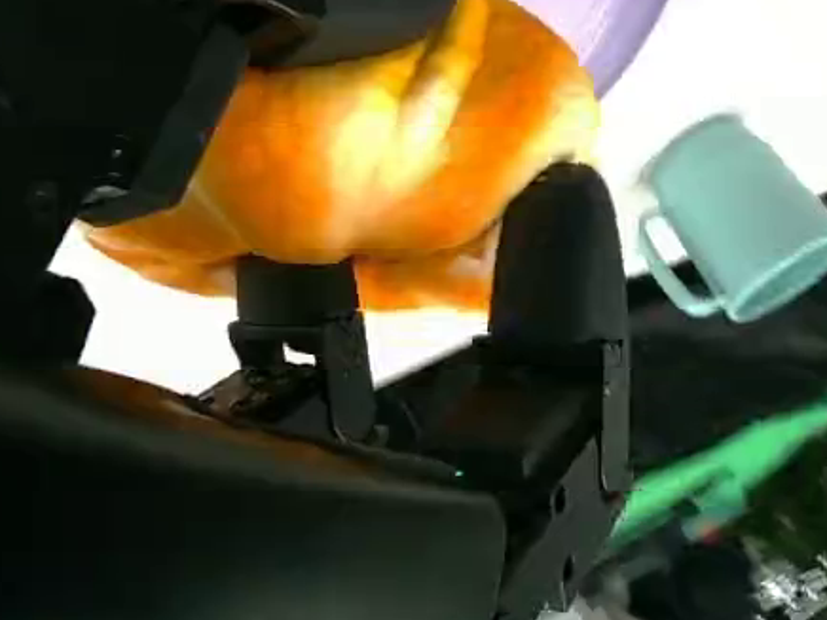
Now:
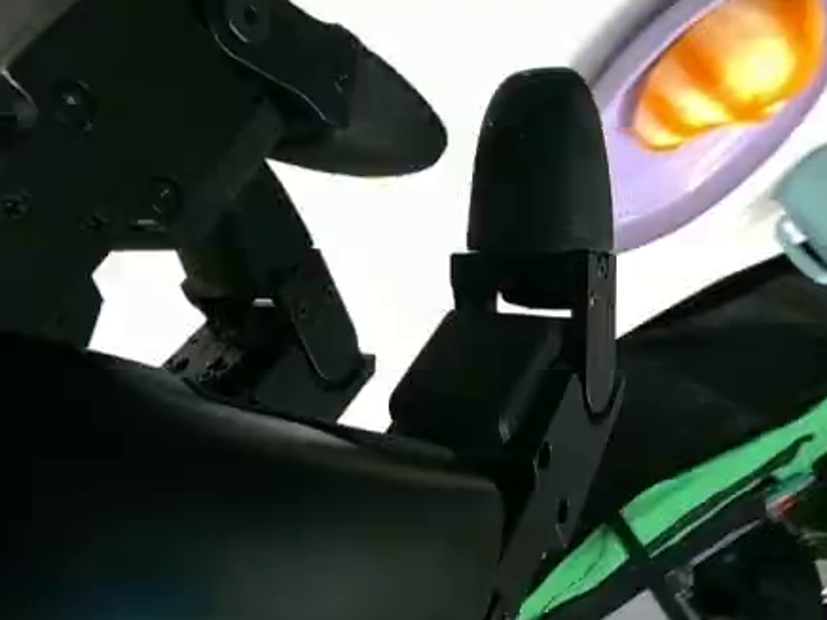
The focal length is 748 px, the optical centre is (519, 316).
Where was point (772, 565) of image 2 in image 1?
[708, 574]
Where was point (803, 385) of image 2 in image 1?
[717, 416]
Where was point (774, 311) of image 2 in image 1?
[694, 325]
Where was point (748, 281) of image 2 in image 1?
hidden
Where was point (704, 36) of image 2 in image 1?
out of view
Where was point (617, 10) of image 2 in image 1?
out of view
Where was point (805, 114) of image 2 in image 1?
[643, 52]
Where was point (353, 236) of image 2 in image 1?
out of view
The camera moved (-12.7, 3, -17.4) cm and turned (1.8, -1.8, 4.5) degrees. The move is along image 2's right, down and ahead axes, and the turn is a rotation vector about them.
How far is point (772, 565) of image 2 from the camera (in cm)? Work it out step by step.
Match in image 1: (708, 574)
Lens distortion: small
With the camera's turn undone = (708, 574) rotated by (-1.8, 1.8, -4.5) degrees = (757, 586)
Disparity in y = 586 - 565 = 21 px
Pixels from centre = 586 - 316 = 270 px
Depth = (focal length * move down - pixels from centre * move ahead) / disparity = (748 * 3 - 270 * (-17.4)) / 21 = (2244 - (-4698)) / 21 = 6942 / 21 = 330.6 cm
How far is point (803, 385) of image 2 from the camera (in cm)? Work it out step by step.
Match in image 1: (717, 416)
Lens distortion: small
With the camera's turn undone = (717, 416) rotated by (-1.8, 1.8, -4.5) degrees = (752, 424)
Disparity in x = 752 - 803 = -51 px
Pixels from centre = 752 - 519 = 233 px
Depth = (focal length * move right - pixels from centre * move ahead) / disparity = (748 * (-12.7) - 233 * (-17.4)) / (-51) = (-9499.6 - (-4054.2)) / (-51) = -5445.4 / (-51) = 106.8 cm
